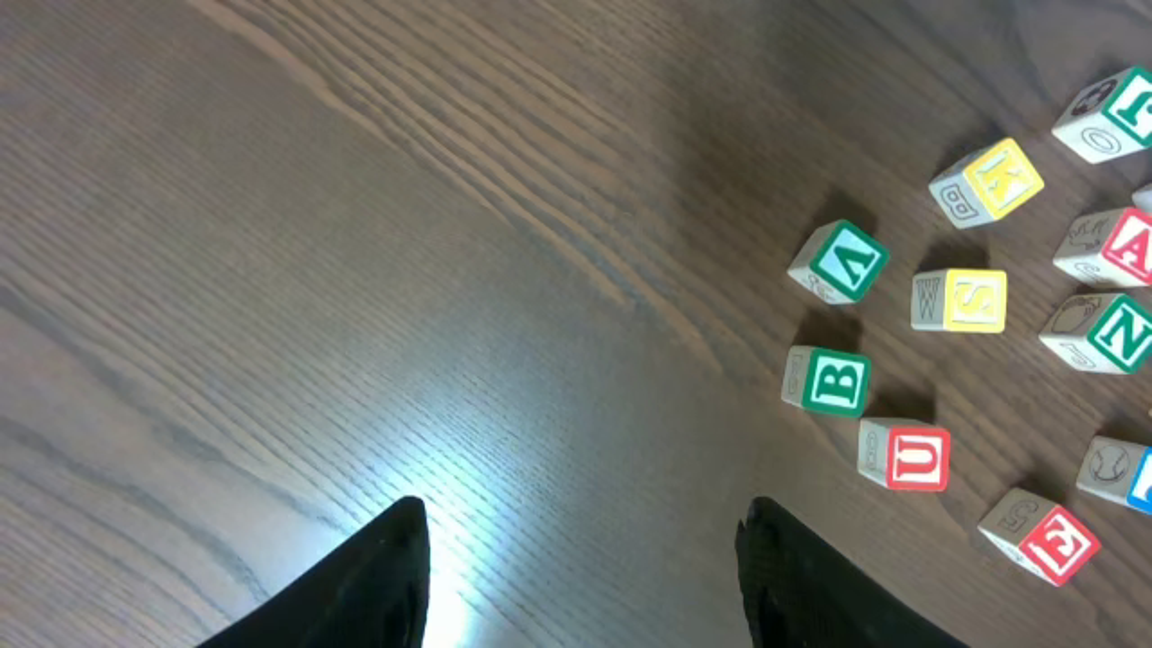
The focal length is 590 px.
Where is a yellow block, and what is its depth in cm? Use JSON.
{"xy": [1005, 180], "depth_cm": 28.1}
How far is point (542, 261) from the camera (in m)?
0.31
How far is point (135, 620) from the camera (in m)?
0.32
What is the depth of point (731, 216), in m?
0.31
